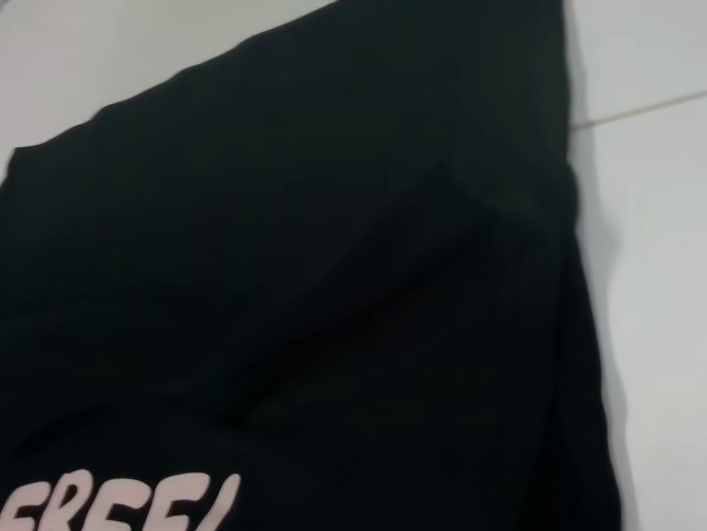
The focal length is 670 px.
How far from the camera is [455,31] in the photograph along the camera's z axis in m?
0.424

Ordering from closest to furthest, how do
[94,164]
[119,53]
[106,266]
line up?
[106,266] → [94,164] → [119,53]

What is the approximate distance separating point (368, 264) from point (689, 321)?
15.2 centimetres

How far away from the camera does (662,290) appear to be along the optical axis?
27.5 centimetres

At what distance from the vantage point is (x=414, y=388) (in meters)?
0.297

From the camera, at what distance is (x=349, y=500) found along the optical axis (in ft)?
0.928

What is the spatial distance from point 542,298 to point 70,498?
26.9 centimetres

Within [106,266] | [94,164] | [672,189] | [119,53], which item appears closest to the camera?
[672,189]

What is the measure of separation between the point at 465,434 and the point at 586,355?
5.8 centimetres

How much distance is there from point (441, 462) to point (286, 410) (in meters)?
0.088

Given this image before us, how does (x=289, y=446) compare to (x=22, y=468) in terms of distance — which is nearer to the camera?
(x=289, y=446)

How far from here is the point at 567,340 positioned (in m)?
0.278

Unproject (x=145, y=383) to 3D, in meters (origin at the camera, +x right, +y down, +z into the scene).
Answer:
(-0.122, 0.066, 0.380)

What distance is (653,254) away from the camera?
0.936 ft

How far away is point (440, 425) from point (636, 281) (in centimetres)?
10.2

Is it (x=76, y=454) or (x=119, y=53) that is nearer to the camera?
(x=76, y=454)

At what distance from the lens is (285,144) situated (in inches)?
17.66

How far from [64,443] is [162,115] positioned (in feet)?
0.927

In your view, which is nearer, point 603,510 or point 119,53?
point 603,510

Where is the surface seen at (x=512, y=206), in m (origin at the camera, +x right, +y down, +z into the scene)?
(0.073, -0.029, 0.322)

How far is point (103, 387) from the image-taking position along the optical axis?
0.398 meters

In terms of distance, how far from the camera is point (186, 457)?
33.9 cm

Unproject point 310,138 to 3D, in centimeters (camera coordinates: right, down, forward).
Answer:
(-3.2, -8.4, 43.7)
